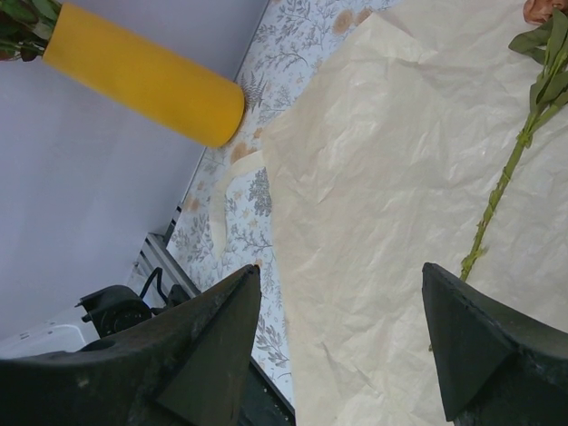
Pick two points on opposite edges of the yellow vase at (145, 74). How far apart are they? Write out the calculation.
Actual size ≈ 10.1 cm
Endpoints: (130, 107), (159, 46)
Size in pixels = sqrt((159 - 130)^2 + (107 - 46)^2) = 68 px
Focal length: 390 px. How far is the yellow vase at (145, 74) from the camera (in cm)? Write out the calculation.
Depth = focal length * actual size / size in pixels = 390 * 10.1 / 68 = 57.9 cm
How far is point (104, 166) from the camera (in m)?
0.735
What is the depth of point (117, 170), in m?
0.752
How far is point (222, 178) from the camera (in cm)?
66.8
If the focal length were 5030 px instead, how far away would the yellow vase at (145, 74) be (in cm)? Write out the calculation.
Depth = focal length * actual size / size in pixels = 5030 * 10.1 / 68 = 747.1 cm
